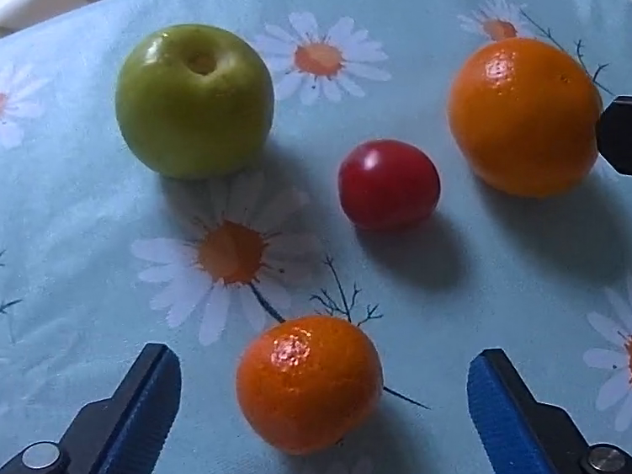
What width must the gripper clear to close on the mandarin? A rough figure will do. Approx. 4 cm
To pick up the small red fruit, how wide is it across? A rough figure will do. Approx. 3 cm
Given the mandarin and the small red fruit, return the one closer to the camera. The mandarin
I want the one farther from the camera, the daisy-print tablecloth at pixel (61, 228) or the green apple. The daisy-print tablecloth
